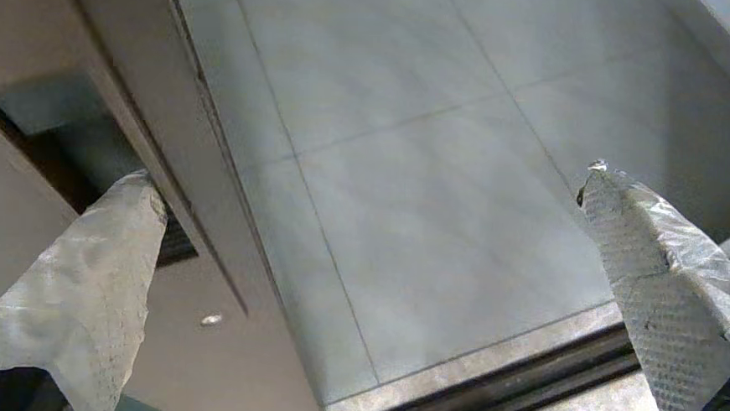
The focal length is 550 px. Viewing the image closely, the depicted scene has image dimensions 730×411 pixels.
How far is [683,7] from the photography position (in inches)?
65.98

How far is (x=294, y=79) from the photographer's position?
153.6 cm

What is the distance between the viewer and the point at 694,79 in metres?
1.59

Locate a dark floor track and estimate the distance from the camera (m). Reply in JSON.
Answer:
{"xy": [503, 401], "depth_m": 1.187}

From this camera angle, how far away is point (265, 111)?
1482mm

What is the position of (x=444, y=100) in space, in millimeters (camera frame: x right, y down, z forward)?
(215, -290, 1531)

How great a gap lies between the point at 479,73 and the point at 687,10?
65.9 cm

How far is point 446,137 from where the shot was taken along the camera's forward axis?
4.856 ft

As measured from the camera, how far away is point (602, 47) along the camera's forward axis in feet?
5.34

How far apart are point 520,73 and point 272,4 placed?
2.479ft

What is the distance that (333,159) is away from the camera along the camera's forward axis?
1435 mm

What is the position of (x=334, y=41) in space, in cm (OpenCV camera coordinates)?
(-9.2, -48.0, 160.6)

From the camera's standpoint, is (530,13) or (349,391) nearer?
(349,391)

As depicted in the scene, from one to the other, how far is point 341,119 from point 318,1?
42.8 centimetres

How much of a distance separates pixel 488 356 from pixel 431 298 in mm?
180

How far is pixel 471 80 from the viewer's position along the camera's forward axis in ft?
5.13
